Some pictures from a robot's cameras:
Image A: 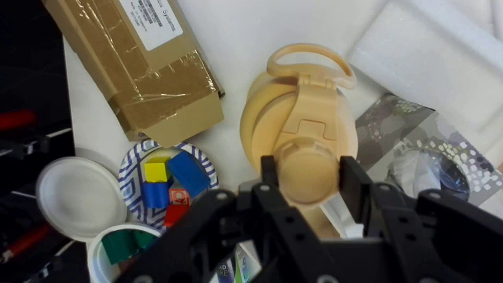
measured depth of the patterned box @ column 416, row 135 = 273 mm
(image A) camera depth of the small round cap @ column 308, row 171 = 169 mm
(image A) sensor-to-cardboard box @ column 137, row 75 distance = 351 mm
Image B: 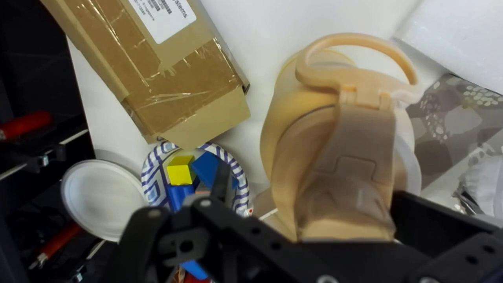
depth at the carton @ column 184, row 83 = 306 mm
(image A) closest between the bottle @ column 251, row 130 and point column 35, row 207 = the bottle @ column 251, row 130
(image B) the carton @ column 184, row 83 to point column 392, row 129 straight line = 230 mm
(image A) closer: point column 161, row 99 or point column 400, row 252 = point column 400, row 252
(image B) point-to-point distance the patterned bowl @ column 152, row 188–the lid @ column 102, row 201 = 111 mm
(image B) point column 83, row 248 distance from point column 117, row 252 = 494 mm
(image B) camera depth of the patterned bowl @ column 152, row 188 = 397 mm
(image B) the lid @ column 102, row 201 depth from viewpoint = 449 mm
